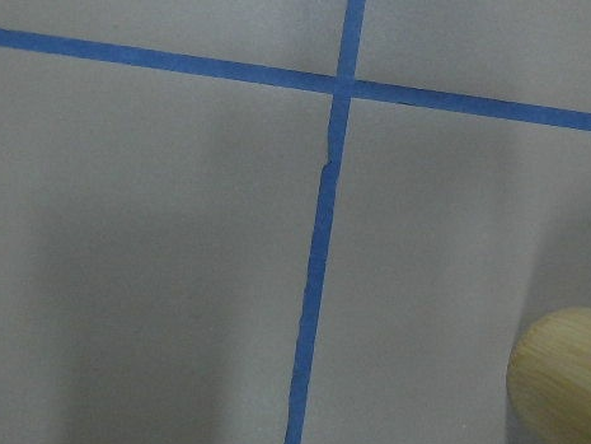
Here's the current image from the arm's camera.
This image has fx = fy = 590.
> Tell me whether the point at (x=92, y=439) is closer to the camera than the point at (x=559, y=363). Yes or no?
No
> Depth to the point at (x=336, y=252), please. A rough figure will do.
About 13 inches
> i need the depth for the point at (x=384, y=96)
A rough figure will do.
About 13 inches
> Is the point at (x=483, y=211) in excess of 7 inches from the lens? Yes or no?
Yes
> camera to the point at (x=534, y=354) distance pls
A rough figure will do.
About 12 inches
